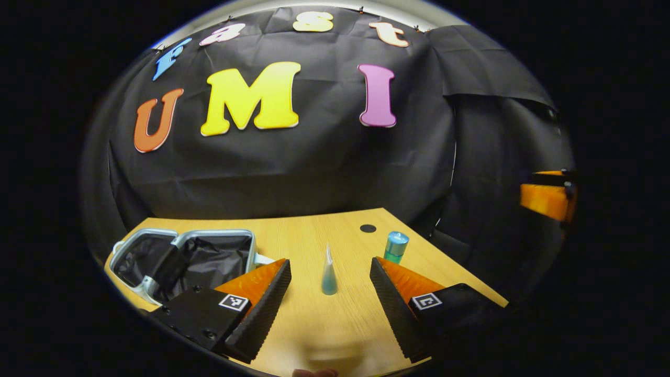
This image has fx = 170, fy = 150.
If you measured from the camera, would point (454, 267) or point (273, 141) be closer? Point (454, 267)
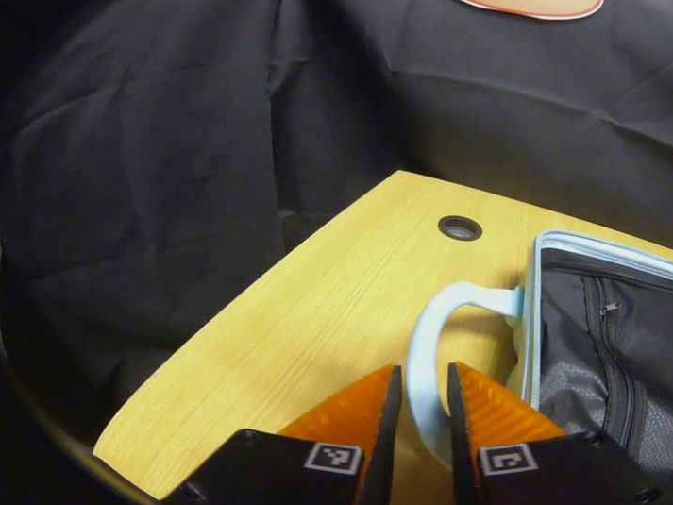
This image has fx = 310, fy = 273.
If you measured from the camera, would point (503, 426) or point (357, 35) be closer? Point (503, 426)
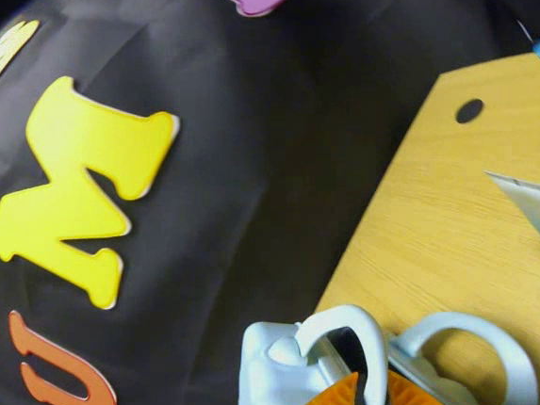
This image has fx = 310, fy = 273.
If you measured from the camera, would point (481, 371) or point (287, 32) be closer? Point (481, 371)
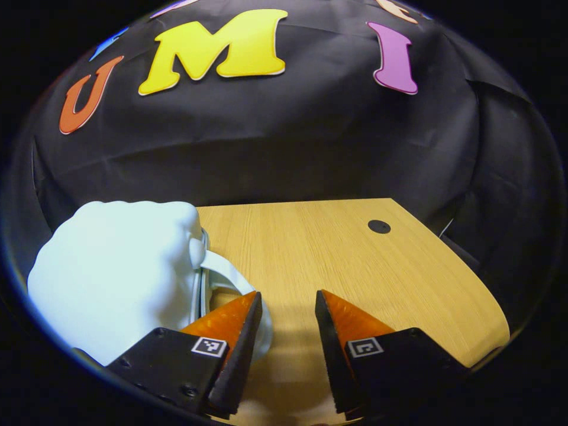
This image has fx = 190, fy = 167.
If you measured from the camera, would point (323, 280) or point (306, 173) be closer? Point (323, 280)
